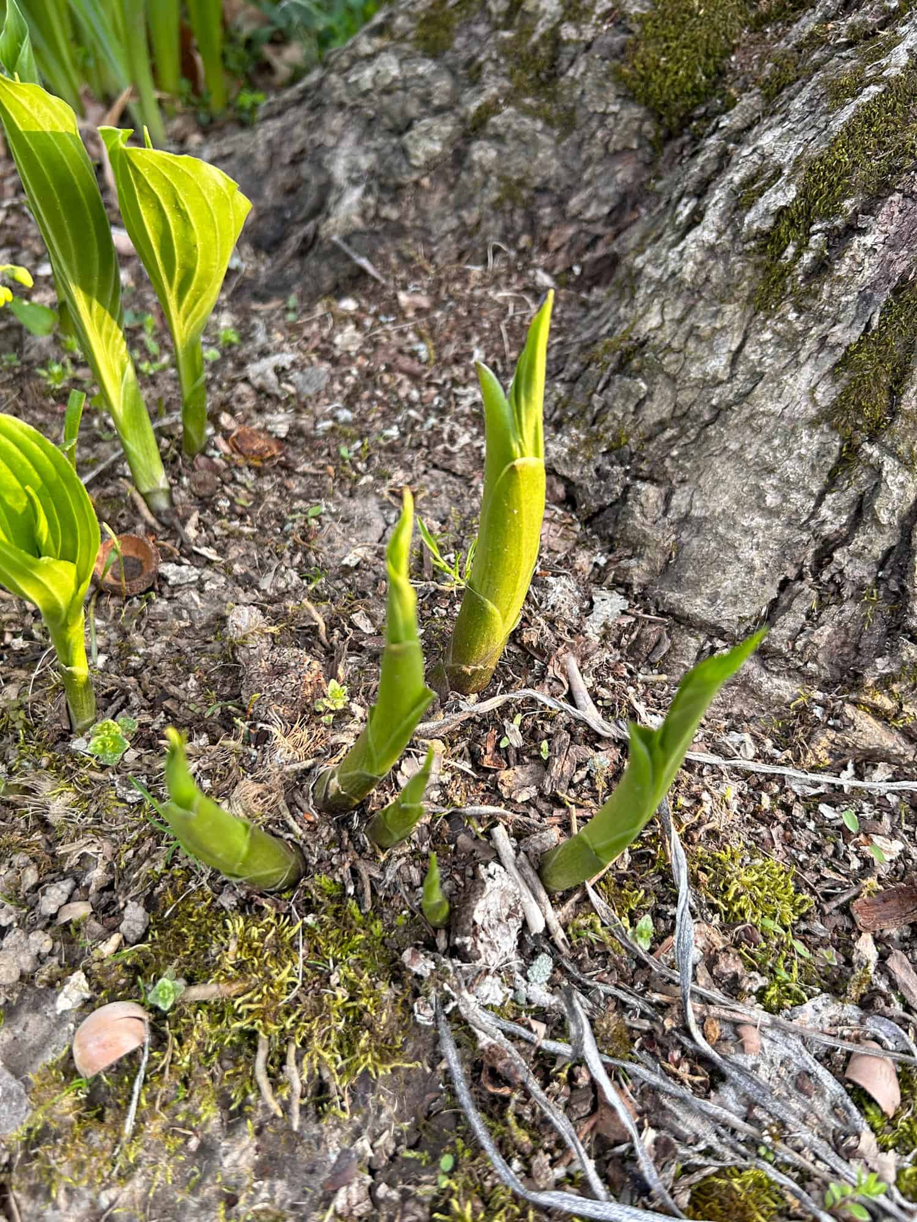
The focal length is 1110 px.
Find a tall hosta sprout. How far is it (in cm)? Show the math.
Pixel: (502, 513)
Opposite edges: (477, 689), (550, 293)
Size in the image = √((550 - 477)² + (689 - 293)²) = 403 px
Real size ≈ 11.8 cm
Depth = focal length × real size / size in the image = 1110 × 11.8 / 403 = 32.5 cm
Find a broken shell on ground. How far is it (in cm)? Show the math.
Pixel: (109, 1035)
Opposite edges: (76, 1064), (142, 1007)
Size in the image = √((142 - 76)² + (1064 - 1007)²) = 87 px
Real size ≈ 2.5 cm
Depth = focal length × real size / size in the image = 1110 × 2.5 / 87 = 31.9 cm
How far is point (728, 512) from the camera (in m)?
0.41
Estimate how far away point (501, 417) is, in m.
0.30
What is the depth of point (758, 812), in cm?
38.7
